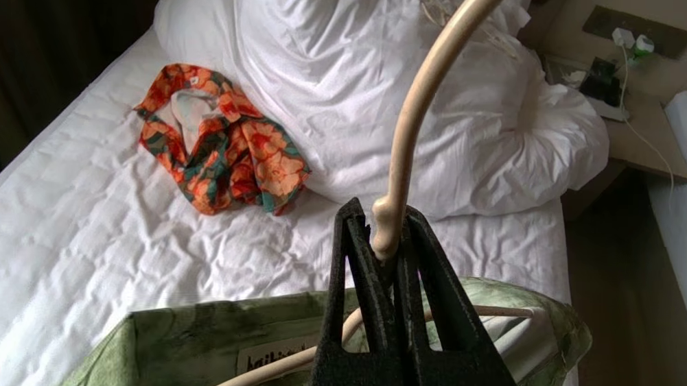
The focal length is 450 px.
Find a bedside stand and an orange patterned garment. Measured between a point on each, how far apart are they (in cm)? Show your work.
Bedside stand: pixel (635, 134), depth ~ 146.3 cm
Orange patterned garment: pixel (220, 141), depth ~ 86.1 cm
Difference in the image plane ~ 121.5 cm
Depth difference = 146.3 - 86.1 = 60.2 cm
Distance = sqrt(difference in the image plane**2 + depth difference**2) = sqrt(121.5**2 + 60.2**2) = 135.6 cm
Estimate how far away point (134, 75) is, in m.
1.081
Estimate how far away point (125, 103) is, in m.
1.021
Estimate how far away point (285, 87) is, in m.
0.901
